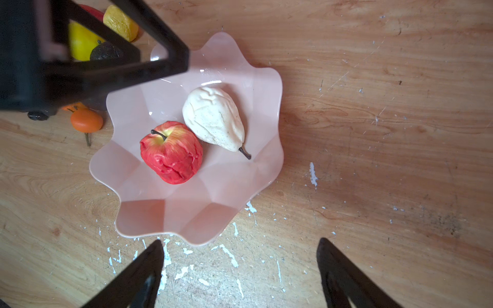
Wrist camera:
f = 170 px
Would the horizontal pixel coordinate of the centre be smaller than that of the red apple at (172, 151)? no
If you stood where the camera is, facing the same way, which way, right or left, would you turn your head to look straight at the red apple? left
